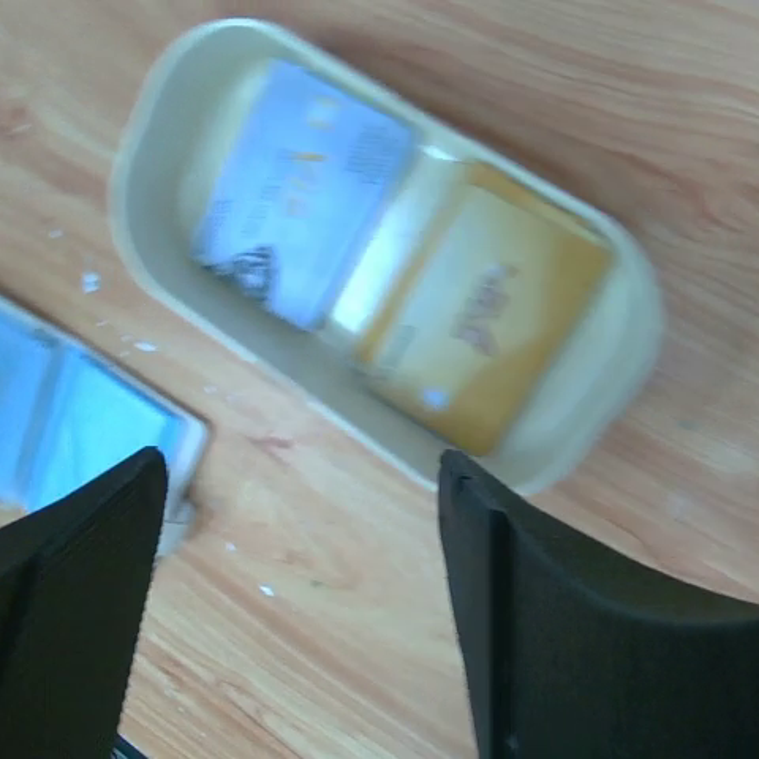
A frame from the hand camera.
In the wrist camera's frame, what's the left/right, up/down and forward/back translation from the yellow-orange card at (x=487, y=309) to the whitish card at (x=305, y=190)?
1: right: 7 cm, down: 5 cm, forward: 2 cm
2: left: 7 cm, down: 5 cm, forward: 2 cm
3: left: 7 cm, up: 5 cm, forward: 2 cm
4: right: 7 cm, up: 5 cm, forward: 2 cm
3: left: 7 cm, up: 5 cm, forward: 2 cm
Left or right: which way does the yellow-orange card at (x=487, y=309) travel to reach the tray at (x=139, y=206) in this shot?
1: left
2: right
1: left
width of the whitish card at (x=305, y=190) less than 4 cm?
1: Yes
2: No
2: No
